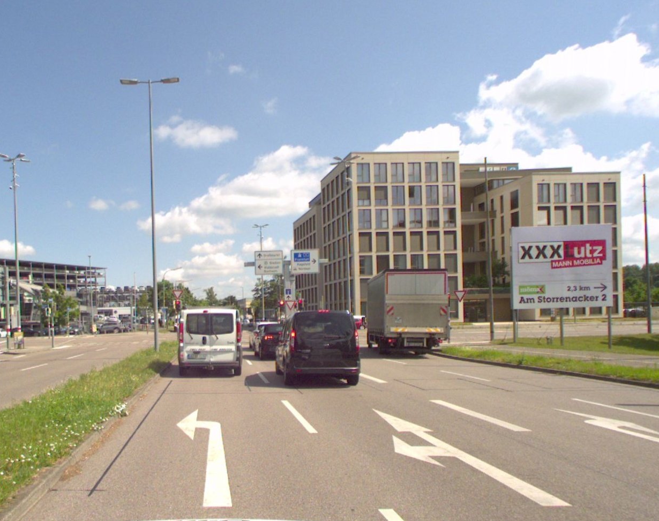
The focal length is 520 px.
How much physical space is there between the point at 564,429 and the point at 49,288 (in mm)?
63698

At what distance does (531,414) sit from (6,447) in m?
8.09

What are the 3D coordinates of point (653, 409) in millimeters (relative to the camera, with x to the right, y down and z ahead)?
(5322, 2586, 10293)

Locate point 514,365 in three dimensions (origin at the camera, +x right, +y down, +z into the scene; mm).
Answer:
(5804, 3521, 18965)

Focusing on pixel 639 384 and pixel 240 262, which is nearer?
pixel 639 384

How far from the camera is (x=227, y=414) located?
8.27 metres

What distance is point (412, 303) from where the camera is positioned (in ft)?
76.5

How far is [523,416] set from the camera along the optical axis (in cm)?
915

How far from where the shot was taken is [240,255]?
38.2 meters

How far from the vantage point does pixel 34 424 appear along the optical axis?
5.95m

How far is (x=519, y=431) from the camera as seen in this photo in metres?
7.80

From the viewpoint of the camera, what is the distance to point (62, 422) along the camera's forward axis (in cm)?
618

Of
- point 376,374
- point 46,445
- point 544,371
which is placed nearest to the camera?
point 46,445

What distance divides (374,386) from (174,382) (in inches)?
196

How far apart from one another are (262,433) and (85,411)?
101 inches

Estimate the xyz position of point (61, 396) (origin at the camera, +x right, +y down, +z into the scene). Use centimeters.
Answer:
(-462, 228, 803)

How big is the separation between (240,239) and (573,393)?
28.8 meters

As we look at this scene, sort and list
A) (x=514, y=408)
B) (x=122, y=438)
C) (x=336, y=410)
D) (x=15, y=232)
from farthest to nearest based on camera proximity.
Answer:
(x=15, y=232), (x=514, y=408), (x=336, y=410), (x=122, y=438)

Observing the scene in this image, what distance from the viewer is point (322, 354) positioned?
1250 centimetres

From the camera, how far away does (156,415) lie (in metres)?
8.03

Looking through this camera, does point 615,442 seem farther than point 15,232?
No

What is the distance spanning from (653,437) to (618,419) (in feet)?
4.06

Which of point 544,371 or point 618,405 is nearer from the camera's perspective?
point 618,405
